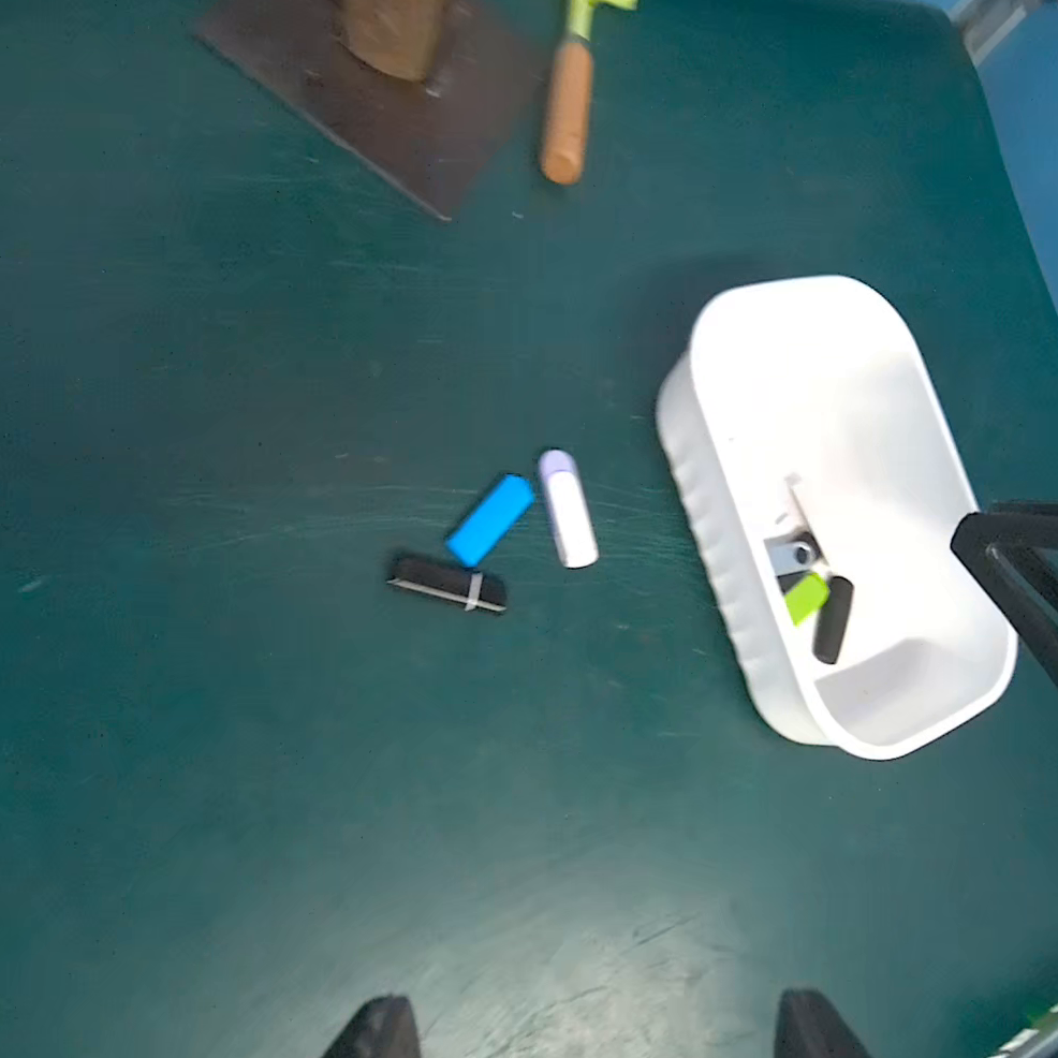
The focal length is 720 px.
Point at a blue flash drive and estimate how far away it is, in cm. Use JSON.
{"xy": [511, 498], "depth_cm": 36.5}
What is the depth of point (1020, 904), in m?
0.456
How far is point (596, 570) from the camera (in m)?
0.384
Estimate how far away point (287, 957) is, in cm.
29.7
